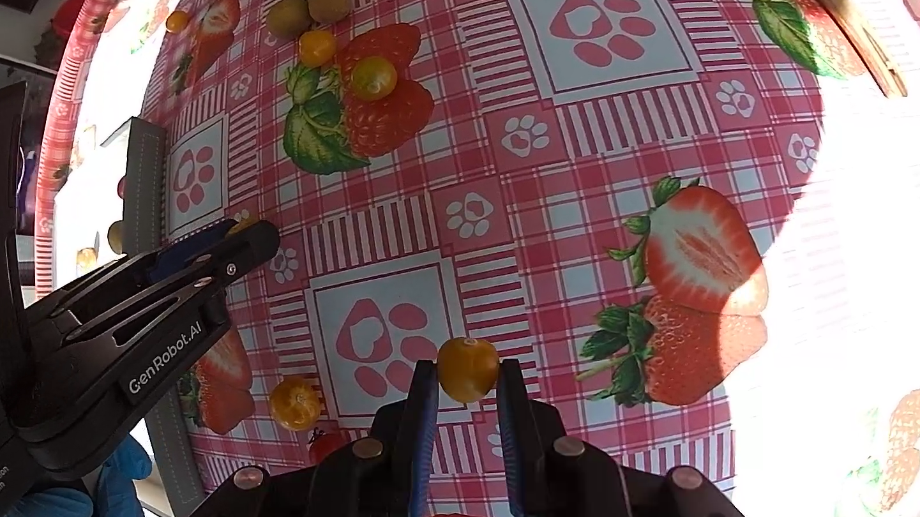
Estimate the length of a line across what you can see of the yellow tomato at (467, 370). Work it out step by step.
Real size ≈ 2.0 cm
Opposite edges: (467, 338), (467, 403)
Size in pixels = 403 − 338 = 65 px
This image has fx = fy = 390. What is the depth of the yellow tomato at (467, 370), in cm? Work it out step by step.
Distance = focal length × real size ÷ size in pixels = 390 × 2.0 ÷ 65 = 12.0 cm
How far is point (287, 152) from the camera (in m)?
0.186
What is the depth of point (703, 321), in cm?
13.3
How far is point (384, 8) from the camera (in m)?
0.175
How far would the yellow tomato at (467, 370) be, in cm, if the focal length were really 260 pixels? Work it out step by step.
Distance = focal length × real size ÷ size in pixels = 260 × 2.0 ÷ 65 = 8.0 cm
